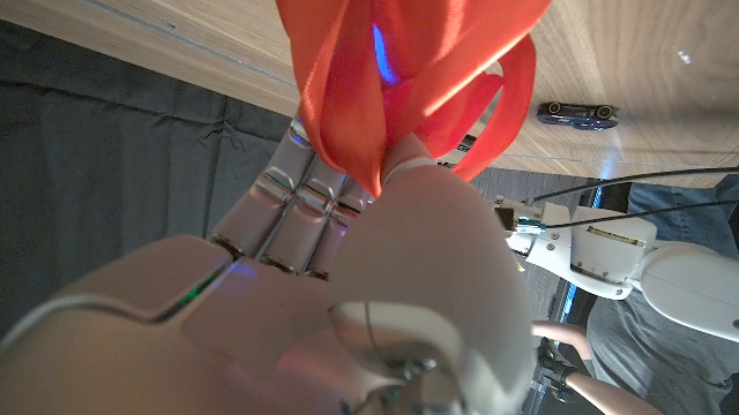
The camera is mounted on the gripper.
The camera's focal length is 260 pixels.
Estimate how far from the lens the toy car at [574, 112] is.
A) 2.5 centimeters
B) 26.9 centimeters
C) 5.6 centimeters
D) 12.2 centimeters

B)

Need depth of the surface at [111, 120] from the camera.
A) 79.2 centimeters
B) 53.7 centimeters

B)

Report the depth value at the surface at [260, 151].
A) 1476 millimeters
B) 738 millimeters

B)

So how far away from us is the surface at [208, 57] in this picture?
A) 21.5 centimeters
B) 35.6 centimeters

B)

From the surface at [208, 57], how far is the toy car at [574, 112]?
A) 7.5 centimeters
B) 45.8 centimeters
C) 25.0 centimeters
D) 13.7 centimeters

B)

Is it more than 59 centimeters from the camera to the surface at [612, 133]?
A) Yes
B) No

B)

